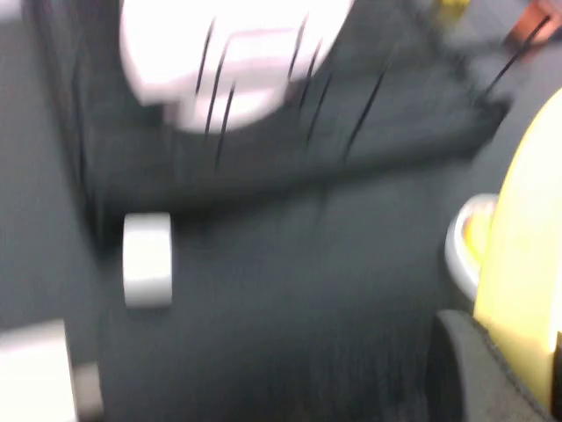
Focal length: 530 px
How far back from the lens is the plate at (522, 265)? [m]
0.118 m
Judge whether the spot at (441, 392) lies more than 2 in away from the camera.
yep
